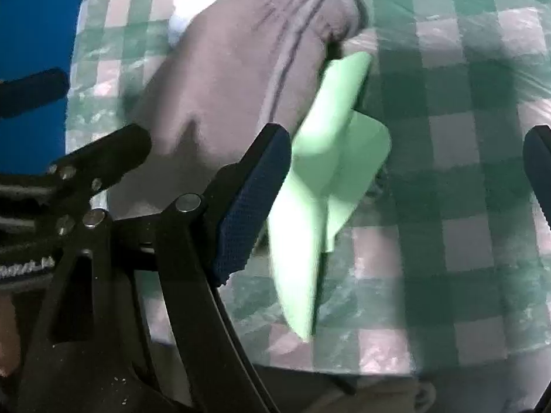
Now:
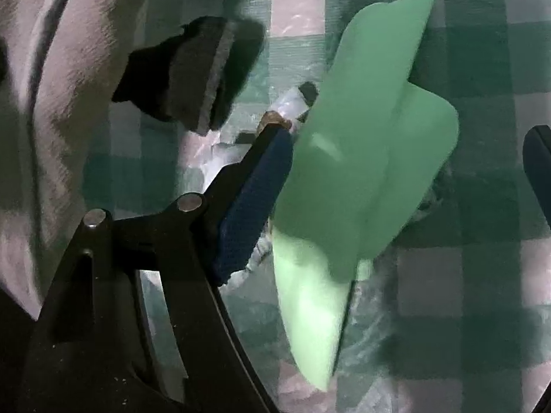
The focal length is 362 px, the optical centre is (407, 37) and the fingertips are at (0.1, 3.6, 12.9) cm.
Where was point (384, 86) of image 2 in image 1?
[335, 112]
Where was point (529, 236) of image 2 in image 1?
[447, 217]
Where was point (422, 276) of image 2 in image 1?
[375, 247]
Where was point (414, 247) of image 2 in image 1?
[367, 226]
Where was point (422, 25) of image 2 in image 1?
[363, 73]
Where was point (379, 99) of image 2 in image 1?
[332, 120]
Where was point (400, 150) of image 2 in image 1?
[348, 155]
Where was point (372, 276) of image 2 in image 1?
[335, 248]
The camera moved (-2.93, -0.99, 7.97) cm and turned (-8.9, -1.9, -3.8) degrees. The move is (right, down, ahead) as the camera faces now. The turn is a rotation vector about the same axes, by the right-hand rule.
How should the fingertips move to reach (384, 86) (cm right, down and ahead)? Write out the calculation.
In image 1: (335, 112)
Lens distortion: too large to triangulate
Estimated depth ~ 13.8 cm
Right of the camera = (x - centre x) * depth / focal length = (384 - 407) * 13.8 / 362 = -0.9 cm
Down from the camera = (y - centre y) * depth / focal length = (86 - 37) * 13.8 / 362 = 1.9 cm
Offset = (right, down, depth) - fingertips = (-0.9, 1.9, 13.8) - (0.1, 3.6, 12.9) = (-1.0, -1.7, 0.9) cm
Between the fingers? maybe
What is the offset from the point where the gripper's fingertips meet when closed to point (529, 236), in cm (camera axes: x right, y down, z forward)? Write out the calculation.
In image 1: (447, 217)
Lens distortion: too large to triangulate
Estimated depth ~ 14.1 cm
Right of the camera ~ 5.5 cm
Down from the camera ~ 9.1 cm
Offset = (right, down, depth) - fingertips = (5.5, 9.1, 14.1) - (0.1, 3.6, 12.9) = (5.4, 5.5, 1.2) cm
Between the fingers? no
